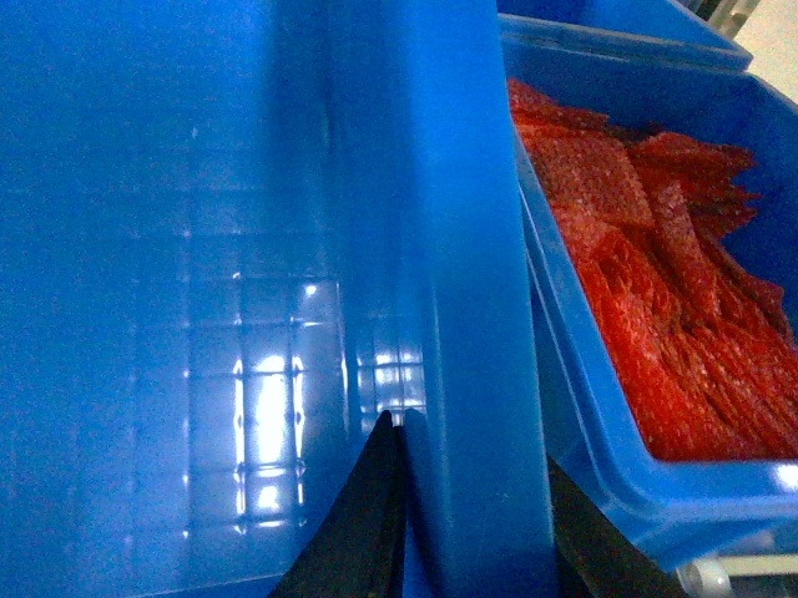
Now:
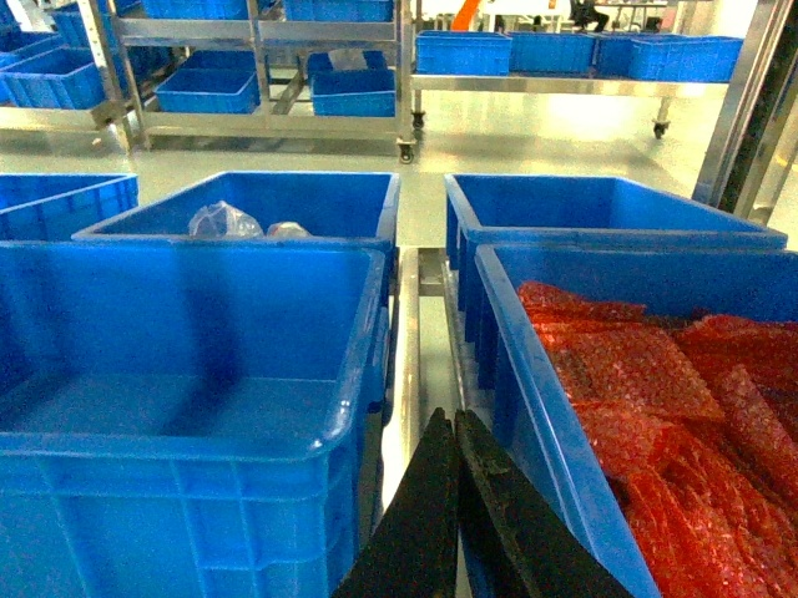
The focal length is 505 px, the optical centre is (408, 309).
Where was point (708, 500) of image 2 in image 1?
[630, 287]
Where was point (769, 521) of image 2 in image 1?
[667, 305]
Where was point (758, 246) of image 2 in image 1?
[723, 64]
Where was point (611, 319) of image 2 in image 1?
[576, 126]
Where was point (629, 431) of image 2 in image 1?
[578, 231]
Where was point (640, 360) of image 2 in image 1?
[596, 169]
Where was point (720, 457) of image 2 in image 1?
[643, 257]
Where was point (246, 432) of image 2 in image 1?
hidden
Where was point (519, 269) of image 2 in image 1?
hidden
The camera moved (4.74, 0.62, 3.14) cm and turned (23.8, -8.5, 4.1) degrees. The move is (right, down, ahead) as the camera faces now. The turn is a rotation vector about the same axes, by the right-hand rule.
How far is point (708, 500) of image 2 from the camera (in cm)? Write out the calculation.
In image 1: (630, 287)
Lens distortion: small
Corrected for the turn = (630, 287) rotated by (-23.8, 8.5, -4.1) degrees = (752, 492)
Disparity in x = 752 - 708 = 44 px
Pixels from centre = 752 - 408 = 344 px
Depth = (focal length × move right - pixels from centre × move ahead) / disparity = (505 × 4.74 - 344 × 3.14) / 44 = (2393.7 - 1080.16) / 44 = 1313.54 / 44 = 29.9 cm
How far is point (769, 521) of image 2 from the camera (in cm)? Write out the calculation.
In image 1: (667, 305)
Lens distortion: small
Corrected for the turn = (667, 305) rotated by (-23.8, 8.5, -4.1) degrees = (806, 512)
Disparity in x = 806 - 769 = 37 px
Pixels from centre = 806 - 408 = 398 px
Depth = (focal length × move right - pixels from centre × move ahead) / disparity = (505 × 4.74 - 398 × 3.14) / 37 = (2393.7 - 1249.72) / 37 = 1143.98 / 37 = 30.9 cm
